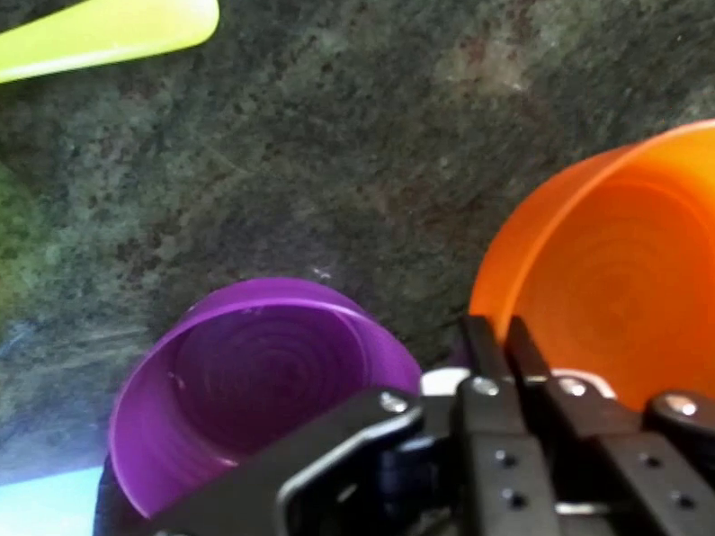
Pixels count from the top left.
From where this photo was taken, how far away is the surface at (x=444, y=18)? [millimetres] ~238 mm
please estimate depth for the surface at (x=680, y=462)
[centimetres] ~9.5 cm
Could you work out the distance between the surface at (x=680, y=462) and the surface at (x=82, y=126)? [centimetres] ~21.5 cm
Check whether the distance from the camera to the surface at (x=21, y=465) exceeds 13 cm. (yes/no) Yes
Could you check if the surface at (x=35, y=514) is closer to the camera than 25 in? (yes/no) Yes
